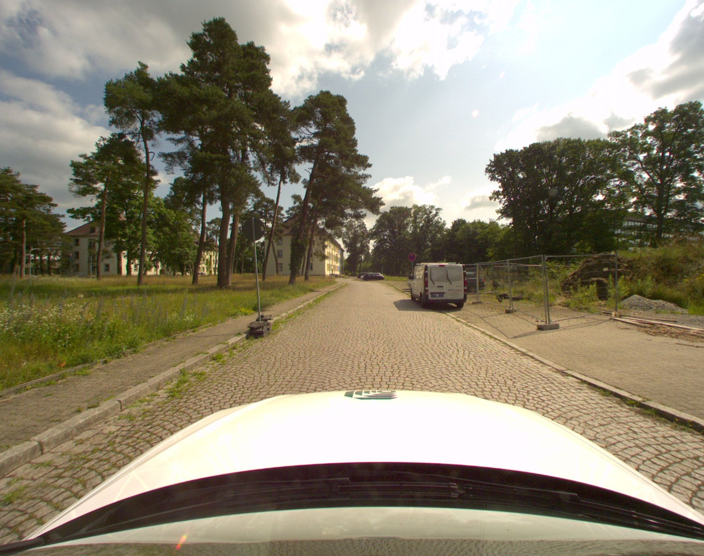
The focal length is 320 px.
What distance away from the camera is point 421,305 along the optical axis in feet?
46.8

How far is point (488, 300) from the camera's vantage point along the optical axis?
1574 centimetres

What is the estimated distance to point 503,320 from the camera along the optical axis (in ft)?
31.1

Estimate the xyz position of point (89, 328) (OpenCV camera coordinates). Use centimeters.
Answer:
(-466, 88, 587)

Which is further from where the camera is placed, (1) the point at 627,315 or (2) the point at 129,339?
(1) the point at 627,315

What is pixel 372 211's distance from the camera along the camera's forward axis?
27977 millimetres

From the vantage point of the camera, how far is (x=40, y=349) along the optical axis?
196 inches

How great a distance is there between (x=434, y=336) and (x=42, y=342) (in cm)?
692

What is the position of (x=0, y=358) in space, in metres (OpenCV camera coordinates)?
(-4.69, 1.06, 4.47)

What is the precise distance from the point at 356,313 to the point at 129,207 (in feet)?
180

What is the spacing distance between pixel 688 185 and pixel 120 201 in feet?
285

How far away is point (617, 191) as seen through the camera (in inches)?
1992

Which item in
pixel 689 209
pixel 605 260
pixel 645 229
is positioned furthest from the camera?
pixel 645 229

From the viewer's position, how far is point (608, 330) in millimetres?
7557

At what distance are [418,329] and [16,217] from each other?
52922mm

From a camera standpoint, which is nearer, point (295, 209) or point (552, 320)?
point (552, 320)

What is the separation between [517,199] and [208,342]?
70.4 metres

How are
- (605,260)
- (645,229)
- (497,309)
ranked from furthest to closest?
(645,229), (605,260), (497,309)

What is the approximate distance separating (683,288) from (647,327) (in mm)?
7918

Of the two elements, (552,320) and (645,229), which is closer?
(552,320)

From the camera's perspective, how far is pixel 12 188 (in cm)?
4020

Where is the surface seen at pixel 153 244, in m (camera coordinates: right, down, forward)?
(-31.85, -5.31, 52.22)

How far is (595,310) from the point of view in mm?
10729
